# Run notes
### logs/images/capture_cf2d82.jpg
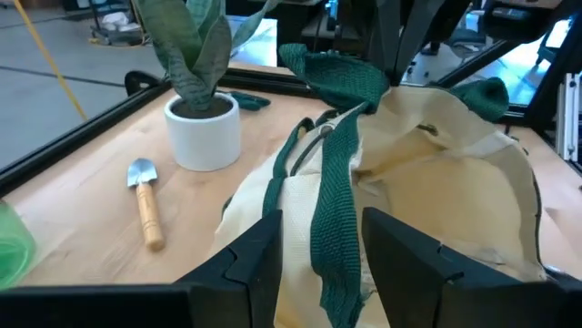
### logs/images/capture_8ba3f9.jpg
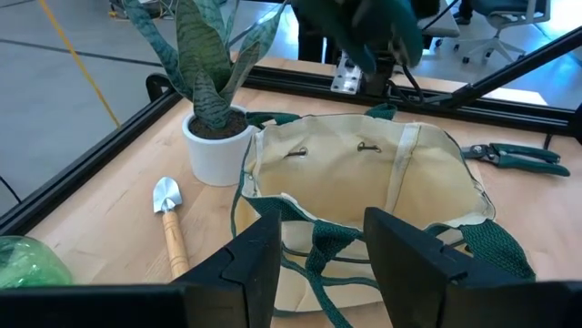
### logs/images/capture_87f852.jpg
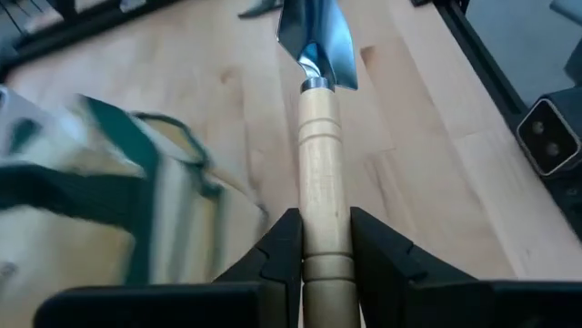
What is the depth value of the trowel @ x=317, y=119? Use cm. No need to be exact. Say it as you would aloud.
eleven centimetres
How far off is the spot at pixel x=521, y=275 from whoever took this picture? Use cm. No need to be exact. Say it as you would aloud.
nineteen centimetres
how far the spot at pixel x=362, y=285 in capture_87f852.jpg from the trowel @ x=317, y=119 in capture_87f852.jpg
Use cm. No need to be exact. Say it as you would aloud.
six centimetres
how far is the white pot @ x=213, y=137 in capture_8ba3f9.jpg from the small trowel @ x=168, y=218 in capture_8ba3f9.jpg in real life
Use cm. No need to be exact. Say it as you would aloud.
eleven centimetres
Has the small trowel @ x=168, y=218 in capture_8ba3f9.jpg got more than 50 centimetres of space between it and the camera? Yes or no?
no
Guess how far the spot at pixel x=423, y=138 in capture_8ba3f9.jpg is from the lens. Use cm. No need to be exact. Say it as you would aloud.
twenty-seven centimetres
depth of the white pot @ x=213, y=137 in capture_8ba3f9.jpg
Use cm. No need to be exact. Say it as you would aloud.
thirty-six centimetres
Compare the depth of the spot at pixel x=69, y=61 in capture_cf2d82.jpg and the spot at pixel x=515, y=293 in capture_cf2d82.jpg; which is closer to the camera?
the spot at pixel x=515, y=293 in capture_cf2d82.jpg
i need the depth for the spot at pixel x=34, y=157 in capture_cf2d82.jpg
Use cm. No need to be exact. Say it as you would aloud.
thirty-seven centimetres
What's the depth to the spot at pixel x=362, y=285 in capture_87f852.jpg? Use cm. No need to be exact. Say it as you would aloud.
eight centimetres
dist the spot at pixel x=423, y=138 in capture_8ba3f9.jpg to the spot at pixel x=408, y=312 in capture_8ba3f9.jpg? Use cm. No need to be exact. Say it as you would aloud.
twenty-two centimetres
